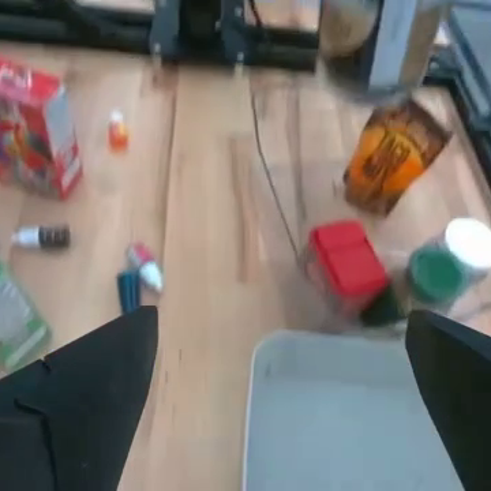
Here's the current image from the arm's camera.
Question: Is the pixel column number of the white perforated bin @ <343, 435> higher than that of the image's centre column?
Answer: yes

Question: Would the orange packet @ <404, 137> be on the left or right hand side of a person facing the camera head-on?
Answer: left

